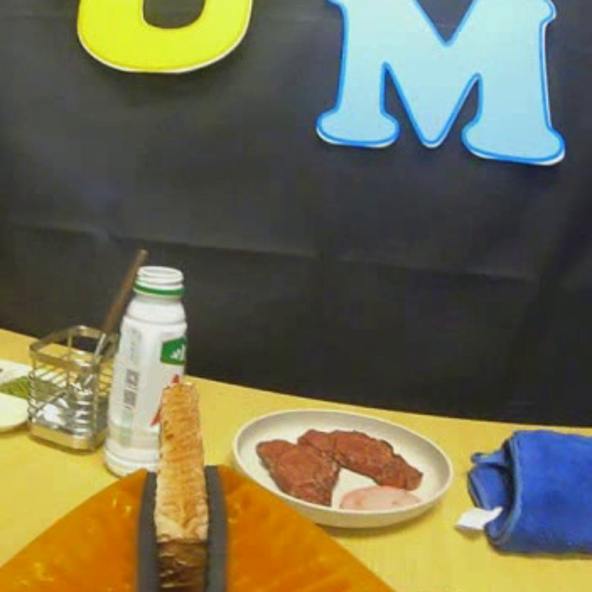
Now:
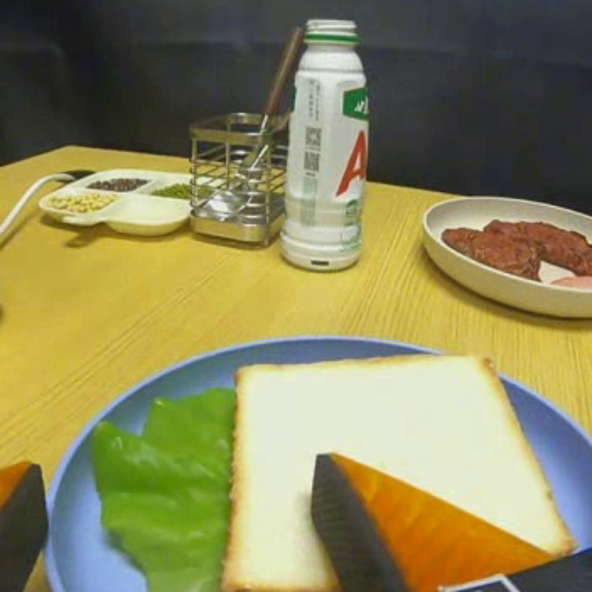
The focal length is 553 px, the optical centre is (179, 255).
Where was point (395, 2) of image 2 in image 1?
[254, 203]
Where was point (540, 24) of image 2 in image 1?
[389, 225]
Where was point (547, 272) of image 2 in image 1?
[344, 485]
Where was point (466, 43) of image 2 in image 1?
[313, 243]
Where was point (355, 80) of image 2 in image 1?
[174, 330]
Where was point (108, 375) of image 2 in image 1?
out of view
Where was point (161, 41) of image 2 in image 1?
[29, 216]
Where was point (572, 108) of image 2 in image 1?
[410, 305]
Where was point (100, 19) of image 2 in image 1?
out of view
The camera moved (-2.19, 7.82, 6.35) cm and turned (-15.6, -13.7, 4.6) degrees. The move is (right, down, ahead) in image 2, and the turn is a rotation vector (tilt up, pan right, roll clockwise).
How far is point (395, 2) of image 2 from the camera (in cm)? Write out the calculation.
Match in image 1: (254, 203)
Lens distortion: too large to triangulate
Estimated depth ≈ 61.7 cm
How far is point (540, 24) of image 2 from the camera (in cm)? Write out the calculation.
Match in image 1: (389, 225)
Lens distortion: too large to triangulate
Estimated depth ≈ 53.5 cm
